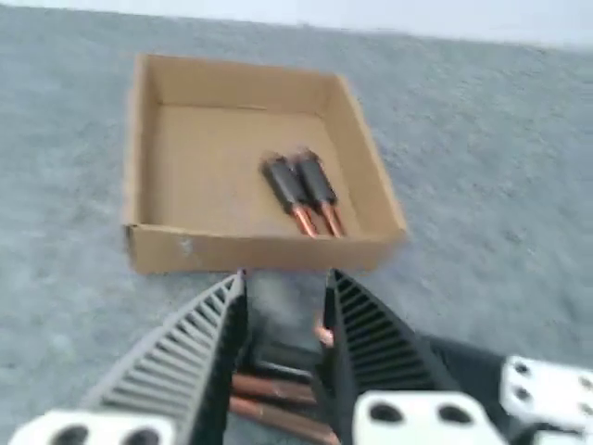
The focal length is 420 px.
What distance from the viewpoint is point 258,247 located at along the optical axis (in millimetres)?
213

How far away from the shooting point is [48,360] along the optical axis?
189 millimetres

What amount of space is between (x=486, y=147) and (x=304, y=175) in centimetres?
18.0

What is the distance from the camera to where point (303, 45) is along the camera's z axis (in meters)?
0.40

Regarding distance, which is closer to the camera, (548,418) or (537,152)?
(548,418)

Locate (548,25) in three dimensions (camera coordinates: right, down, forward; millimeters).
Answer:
(309, -243, 510)

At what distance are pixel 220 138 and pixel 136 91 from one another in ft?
0.22

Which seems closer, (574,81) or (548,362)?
(548,362)

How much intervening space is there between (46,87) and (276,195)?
0.18 meters

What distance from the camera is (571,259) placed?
291 mm

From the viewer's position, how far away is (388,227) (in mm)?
246

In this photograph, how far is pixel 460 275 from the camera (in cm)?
26.3

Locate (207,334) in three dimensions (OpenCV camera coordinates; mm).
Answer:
(-21, 26, 100)

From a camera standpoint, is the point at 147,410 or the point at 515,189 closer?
the point at 147,410

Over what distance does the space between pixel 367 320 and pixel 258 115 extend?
0.25 metres

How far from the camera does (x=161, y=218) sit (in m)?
0.24

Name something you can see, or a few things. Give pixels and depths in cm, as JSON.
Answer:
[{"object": "copper shafts", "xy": [270, 389], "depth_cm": 18.8}]

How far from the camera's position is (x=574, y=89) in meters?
0.45
